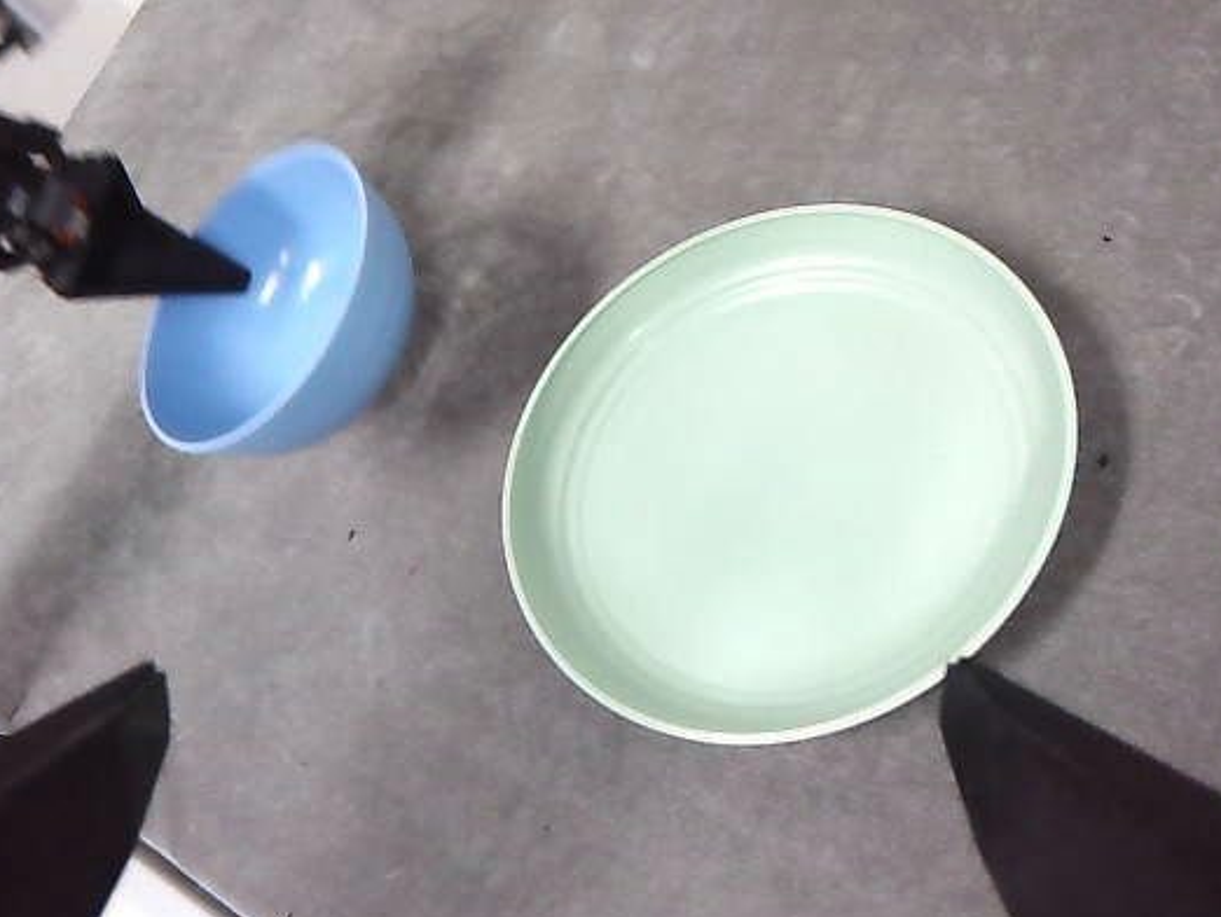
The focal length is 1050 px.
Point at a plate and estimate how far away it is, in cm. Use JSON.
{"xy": [794, 457], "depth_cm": 37.0}
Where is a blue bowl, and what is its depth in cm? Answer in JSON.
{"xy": [267, 368], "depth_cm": 48.9}
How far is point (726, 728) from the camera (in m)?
0.324
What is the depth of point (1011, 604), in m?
0.294
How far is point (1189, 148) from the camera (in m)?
0.354
